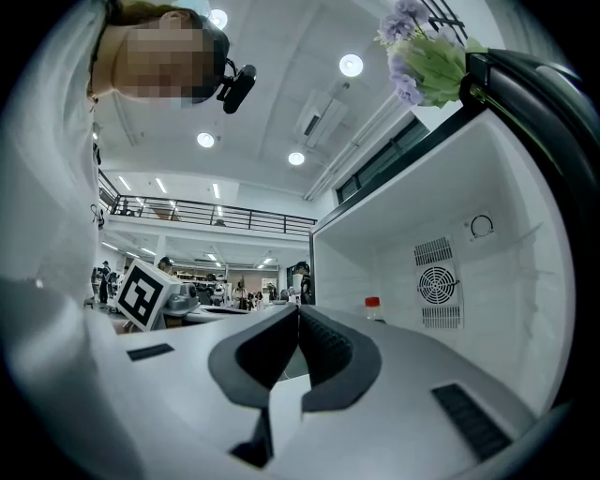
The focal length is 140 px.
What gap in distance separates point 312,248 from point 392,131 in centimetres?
408.2

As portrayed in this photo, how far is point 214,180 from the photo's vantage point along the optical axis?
152.89 inches

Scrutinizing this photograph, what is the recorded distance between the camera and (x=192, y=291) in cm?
18.1

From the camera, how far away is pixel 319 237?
1.169 ft

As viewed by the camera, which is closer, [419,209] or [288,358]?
[288,358]

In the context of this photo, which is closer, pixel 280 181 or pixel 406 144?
pixel 406 144

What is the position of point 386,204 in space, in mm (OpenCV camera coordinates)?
(141, -50, 208)

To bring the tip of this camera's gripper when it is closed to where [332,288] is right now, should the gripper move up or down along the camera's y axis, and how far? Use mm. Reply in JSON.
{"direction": "down", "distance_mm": 77}

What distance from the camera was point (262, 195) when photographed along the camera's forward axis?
4832mm

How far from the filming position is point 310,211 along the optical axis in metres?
5.42

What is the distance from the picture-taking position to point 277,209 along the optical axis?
16.052 ft

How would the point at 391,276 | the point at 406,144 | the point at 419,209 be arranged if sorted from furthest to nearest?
the point at 406,144 > the point at 391,276 > the point at 419,209

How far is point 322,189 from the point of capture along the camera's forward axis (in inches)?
201.73

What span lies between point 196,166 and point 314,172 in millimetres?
3884

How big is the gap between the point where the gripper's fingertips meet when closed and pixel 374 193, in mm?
186

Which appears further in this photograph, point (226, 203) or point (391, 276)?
point (226, 203)

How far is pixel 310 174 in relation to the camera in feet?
15.25

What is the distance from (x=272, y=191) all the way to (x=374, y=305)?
5254mm

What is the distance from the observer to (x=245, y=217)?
440.4cm

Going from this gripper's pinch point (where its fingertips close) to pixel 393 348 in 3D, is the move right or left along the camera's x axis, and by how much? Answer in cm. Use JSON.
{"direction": "right", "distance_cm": 4.8}

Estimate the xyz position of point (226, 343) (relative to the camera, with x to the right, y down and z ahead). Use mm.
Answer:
(-35, 51, 52)

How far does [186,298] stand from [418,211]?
0.41 m

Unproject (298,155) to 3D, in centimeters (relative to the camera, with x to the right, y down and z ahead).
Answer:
(-6.3, -233.8, 380.1)

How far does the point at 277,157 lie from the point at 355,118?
239.7 centimetres

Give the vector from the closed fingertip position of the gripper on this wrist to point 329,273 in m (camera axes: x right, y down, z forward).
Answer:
(0.078, 0.041, 0.233)

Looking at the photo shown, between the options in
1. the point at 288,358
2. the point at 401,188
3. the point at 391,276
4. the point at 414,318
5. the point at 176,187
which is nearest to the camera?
the point at 288,358

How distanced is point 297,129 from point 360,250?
3906 millimetres
